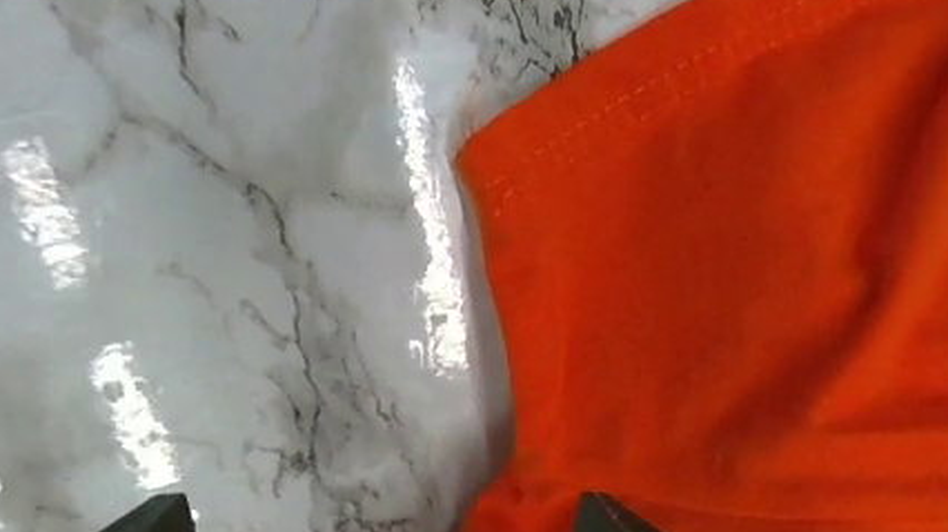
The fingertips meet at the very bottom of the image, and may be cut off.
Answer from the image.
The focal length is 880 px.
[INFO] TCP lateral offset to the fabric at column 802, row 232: Right: 9.1 cm.
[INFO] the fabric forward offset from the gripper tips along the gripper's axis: 6.8 cm.
